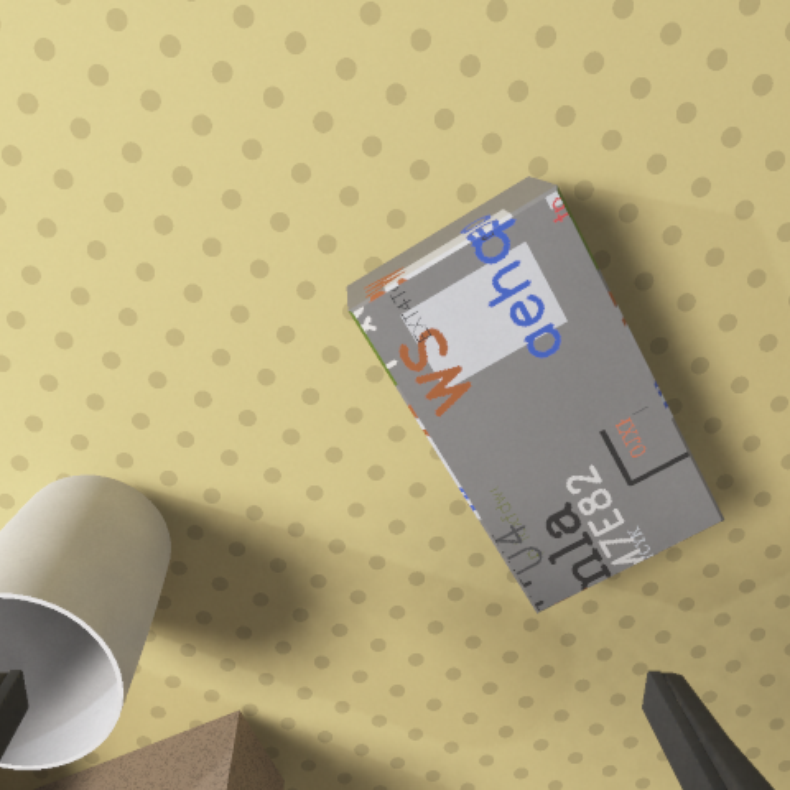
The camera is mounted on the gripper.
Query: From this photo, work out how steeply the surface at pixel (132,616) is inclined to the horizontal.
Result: About 89°
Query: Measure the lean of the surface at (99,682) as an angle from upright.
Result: About 1°
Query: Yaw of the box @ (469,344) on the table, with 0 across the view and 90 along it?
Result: About 60°
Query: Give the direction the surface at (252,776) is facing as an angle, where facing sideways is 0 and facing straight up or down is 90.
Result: About 0°
